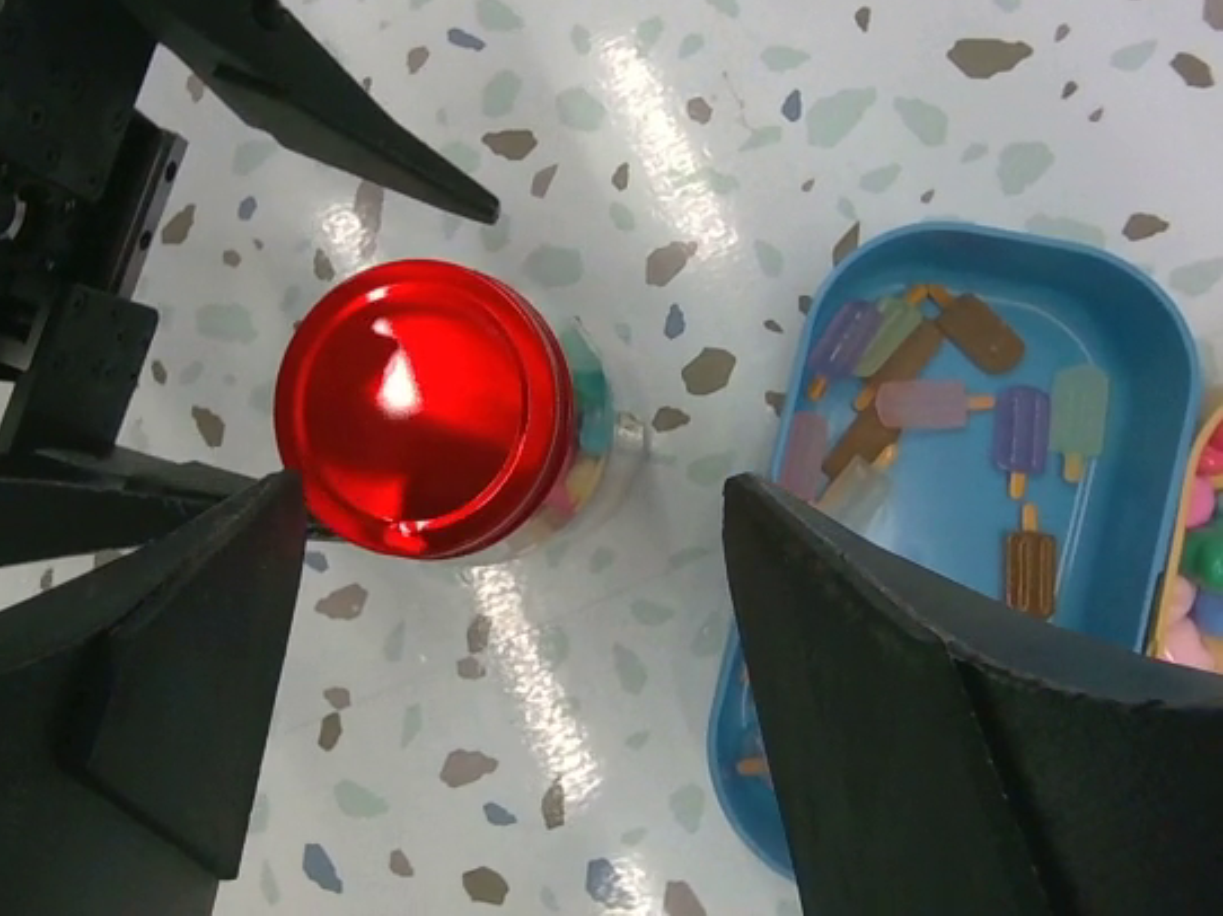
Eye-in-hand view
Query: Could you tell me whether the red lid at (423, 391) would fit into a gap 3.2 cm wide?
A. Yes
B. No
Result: B
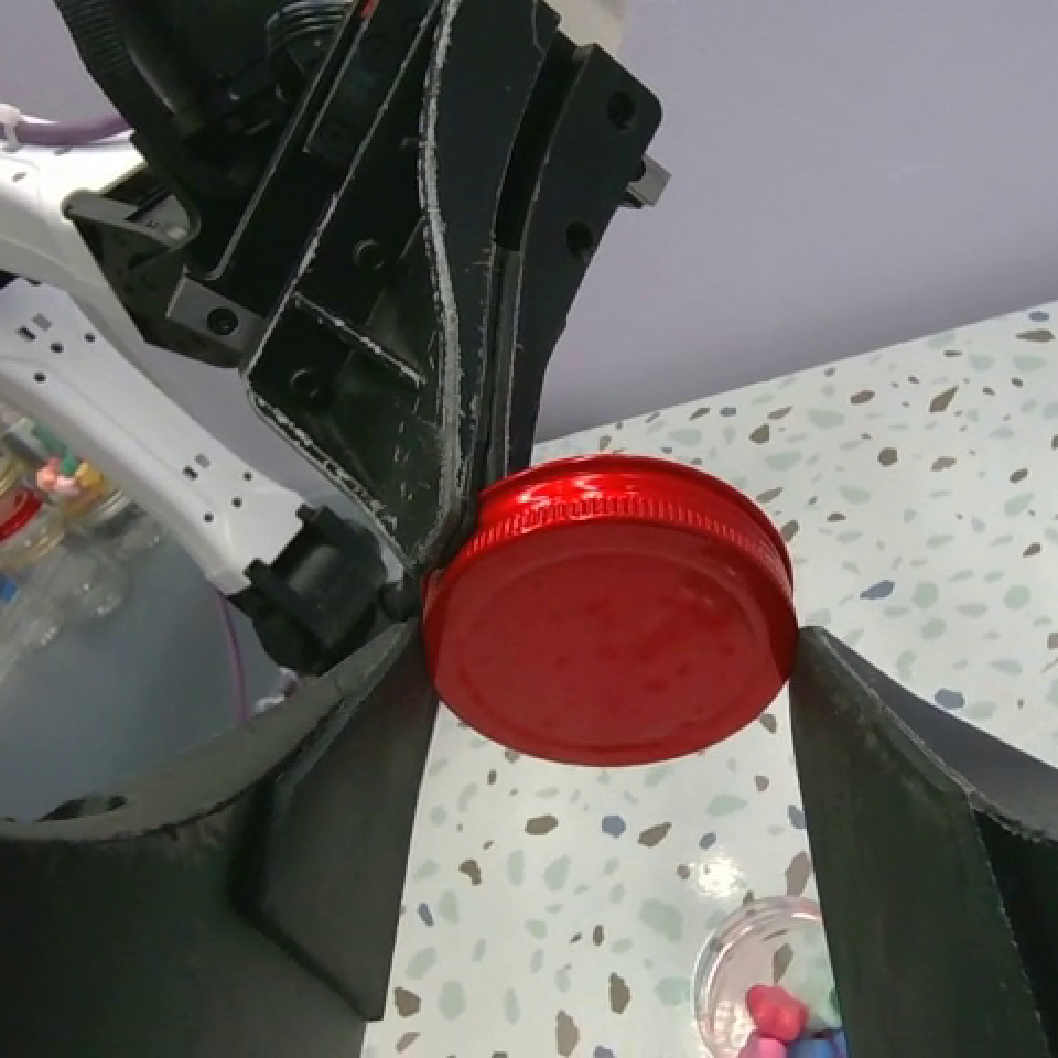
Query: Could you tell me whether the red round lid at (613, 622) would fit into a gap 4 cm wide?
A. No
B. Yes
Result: A
